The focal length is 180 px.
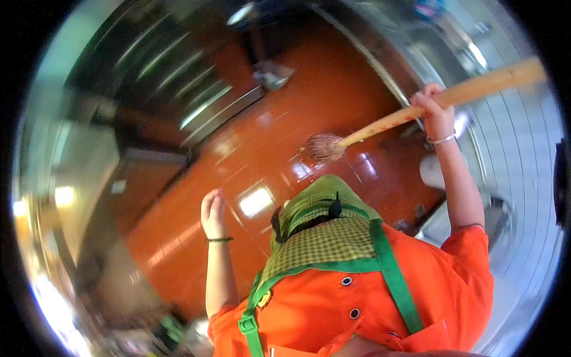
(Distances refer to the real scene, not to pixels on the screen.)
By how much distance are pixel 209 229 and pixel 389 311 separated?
1.212ft

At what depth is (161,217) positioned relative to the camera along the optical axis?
125.5 cm

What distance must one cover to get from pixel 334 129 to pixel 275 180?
31.65 inches

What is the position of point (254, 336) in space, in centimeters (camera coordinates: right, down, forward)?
(-4.4, 18.5, 16.1)

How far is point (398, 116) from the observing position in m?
0.307

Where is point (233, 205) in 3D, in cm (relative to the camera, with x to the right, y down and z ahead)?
(-44.1, 15.9, 135.1)

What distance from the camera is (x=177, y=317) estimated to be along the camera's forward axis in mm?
1305

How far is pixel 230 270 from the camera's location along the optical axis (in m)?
0.369

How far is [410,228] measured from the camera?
1.260 m

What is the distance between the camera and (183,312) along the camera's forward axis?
1274 millimetres

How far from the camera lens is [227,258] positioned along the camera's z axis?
0.373 m

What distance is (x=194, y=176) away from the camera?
4.170ft

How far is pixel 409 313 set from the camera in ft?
0.397

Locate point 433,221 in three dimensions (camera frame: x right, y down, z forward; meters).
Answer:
(1.091, 0.279, 1.068)
